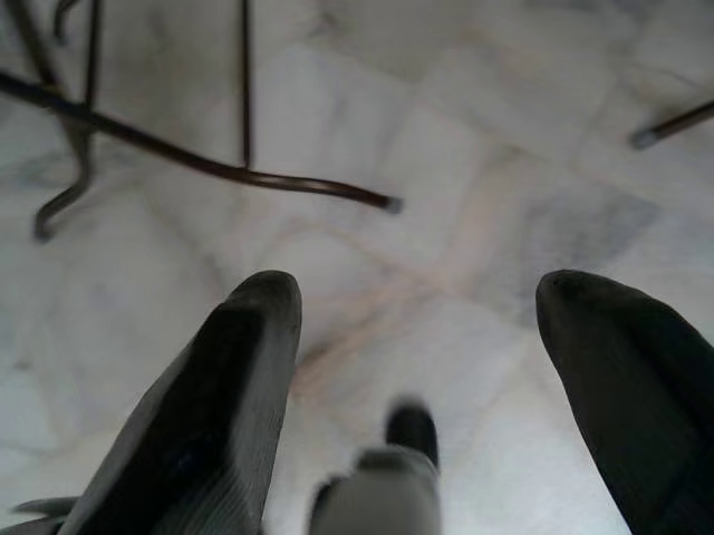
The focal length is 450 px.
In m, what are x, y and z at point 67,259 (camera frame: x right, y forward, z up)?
(-0.544, 0.838, 0.013)

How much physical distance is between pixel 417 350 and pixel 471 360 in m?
0.077

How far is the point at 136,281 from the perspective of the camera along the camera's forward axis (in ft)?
2.669

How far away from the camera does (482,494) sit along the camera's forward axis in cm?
60.5

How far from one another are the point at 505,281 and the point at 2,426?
0.899 metres

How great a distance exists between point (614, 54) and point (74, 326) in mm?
1100

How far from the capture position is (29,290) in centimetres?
83.9

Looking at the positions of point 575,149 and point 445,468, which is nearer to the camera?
point 445,468

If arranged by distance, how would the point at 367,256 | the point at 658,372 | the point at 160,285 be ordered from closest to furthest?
the point at 658,372 < the point at 367,256 < the point at 160,285

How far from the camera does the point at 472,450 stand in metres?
0.618

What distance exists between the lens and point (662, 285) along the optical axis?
2.051 feet

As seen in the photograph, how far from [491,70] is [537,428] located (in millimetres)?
613

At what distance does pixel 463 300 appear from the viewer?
663 mm

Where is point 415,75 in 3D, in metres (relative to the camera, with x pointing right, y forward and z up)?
(0.105, 0.818, 0.348)

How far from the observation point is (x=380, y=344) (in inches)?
26.28

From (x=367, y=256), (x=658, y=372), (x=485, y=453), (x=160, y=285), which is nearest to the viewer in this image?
(x=658, y=372)

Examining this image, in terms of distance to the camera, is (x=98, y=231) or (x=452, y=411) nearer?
(x=452, y=411)

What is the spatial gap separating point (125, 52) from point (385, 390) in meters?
0.806

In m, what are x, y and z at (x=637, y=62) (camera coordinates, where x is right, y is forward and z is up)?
(0.498, 0.798, 0.363)

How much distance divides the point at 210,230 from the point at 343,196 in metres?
0.281

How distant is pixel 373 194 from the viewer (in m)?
0.670

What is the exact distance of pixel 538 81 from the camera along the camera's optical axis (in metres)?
0.803
